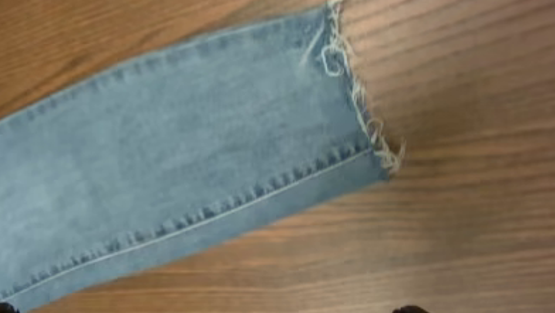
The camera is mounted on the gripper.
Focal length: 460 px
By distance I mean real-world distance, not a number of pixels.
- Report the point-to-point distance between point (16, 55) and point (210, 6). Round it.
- 0.18m
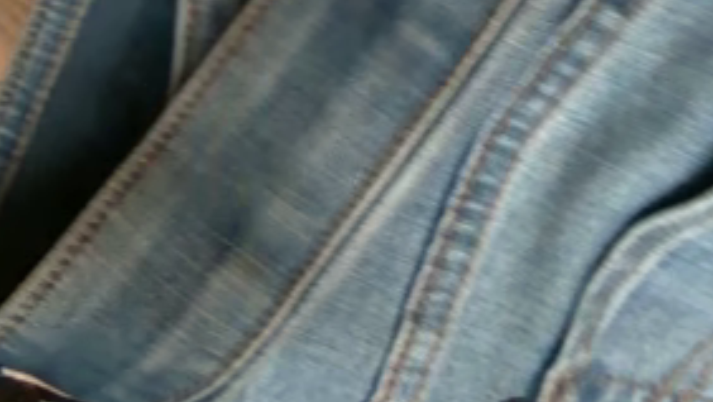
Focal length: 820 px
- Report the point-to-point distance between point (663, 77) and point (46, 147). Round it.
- 0.13m
